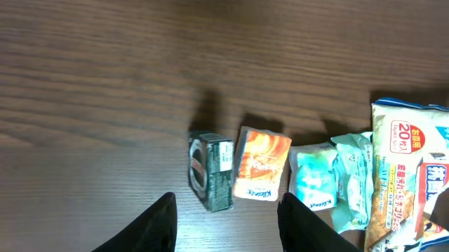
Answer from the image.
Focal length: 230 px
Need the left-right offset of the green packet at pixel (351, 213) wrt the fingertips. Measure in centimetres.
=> right 13.7 cm
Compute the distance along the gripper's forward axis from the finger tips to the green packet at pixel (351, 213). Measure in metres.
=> about 0.108 m
